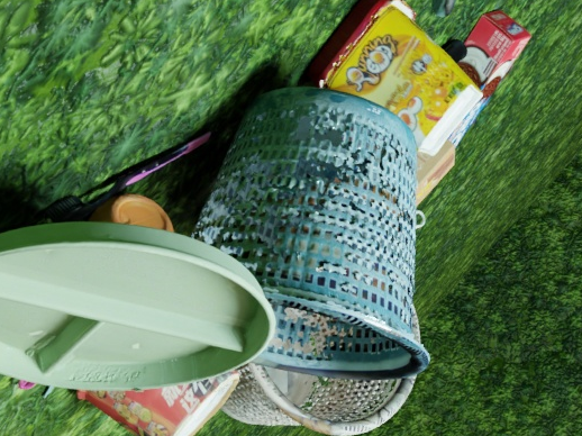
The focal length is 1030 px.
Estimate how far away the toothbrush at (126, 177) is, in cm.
77.9
